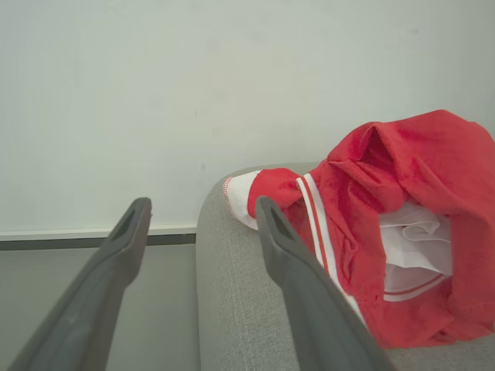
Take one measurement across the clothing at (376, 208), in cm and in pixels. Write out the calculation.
True size ≈ 18.3 cm
Endpoints: (347, 135), (431, 344)
Size in the image = √((431 − 347)² + (344 − 135)²) = 225 px
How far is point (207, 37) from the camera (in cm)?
45.6
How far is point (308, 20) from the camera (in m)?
0.45
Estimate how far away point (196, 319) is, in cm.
57.9
